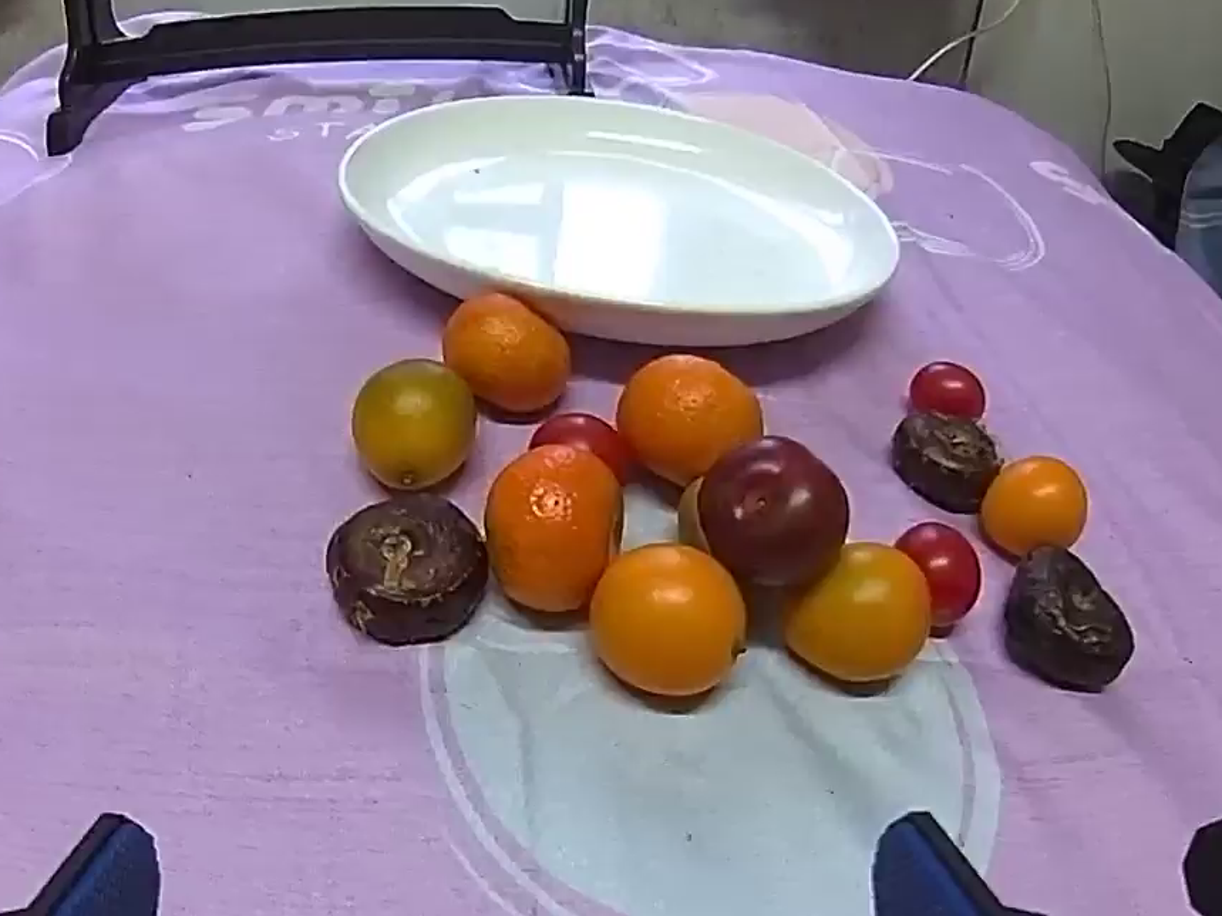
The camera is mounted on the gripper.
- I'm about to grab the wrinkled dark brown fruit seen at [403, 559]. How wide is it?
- About 4.1 cm.
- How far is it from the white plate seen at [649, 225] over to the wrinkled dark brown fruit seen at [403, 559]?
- About 25.1 cm.
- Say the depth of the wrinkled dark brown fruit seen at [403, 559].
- About 22.4 cm.
